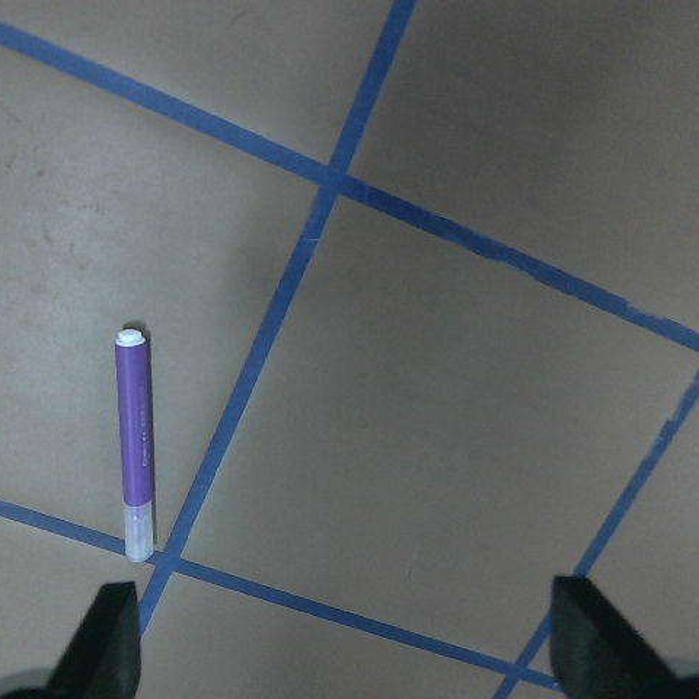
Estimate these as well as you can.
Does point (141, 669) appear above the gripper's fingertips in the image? No.
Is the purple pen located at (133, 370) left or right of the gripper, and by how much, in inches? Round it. 4 inches to the left.
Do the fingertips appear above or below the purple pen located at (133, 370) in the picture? Below.
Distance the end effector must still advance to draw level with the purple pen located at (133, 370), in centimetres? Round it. 19 centimetres.
